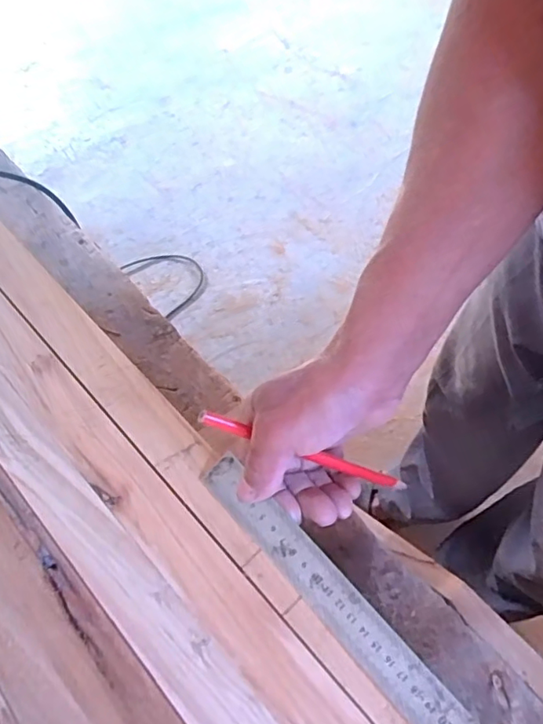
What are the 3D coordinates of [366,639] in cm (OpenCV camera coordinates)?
(5.6, 16.4, 32.2)

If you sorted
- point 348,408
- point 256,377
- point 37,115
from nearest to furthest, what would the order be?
1. point 348,408
2. point 256,377
3. point 37,115

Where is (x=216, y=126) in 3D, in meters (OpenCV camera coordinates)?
(-0.175, -0.755, 1.748)

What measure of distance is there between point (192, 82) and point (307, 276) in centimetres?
90.1

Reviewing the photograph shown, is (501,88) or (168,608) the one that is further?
(168,608)

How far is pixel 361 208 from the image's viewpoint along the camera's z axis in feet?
5.174

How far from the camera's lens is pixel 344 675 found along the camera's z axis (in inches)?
12.58

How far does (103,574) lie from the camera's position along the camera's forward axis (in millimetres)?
350

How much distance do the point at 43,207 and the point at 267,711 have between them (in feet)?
1.858

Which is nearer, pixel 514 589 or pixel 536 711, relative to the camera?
pixel 536 711

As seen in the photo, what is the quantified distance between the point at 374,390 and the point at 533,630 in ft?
3.137

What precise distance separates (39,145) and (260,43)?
0.855m

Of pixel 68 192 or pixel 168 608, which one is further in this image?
pixel 68 192

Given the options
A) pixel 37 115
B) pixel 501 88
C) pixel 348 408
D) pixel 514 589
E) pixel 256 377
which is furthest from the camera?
pixel 37 115

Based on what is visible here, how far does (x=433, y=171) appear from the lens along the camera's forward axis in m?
0.296

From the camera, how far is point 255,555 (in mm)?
352

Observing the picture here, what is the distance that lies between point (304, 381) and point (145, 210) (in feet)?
4.527

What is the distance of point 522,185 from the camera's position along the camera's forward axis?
29.1 cm

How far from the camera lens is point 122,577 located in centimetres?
34.8

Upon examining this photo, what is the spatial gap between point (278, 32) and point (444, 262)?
201.4cm

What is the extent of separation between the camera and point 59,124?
1726 mm

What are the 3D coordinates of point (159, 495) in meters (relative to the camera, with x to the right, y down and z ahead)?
(-0.076, 0.092, 0.372)

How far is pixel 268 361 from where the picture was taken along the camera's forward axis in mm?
1351
